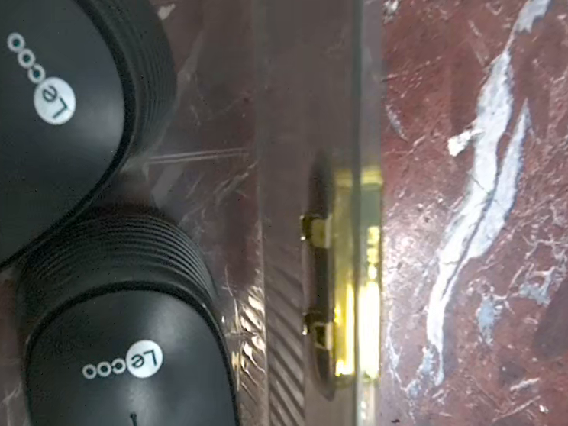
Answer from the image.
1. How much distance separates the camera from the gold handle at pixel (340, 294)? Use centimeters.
roughly 11.2 centimeters
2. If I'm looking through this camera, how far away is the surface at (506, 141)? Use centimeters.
roughly 19.0 centimeters
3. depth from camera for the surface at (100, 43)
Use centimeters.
roughly 11.3 centimeters
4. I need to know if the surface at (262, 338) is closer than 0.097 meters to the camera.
no
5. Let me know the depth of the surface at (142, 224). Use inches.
roughly 5.5 inches
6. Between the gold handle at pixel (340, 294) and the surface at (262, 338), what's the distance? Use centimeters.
roughly 7.4 centimeters
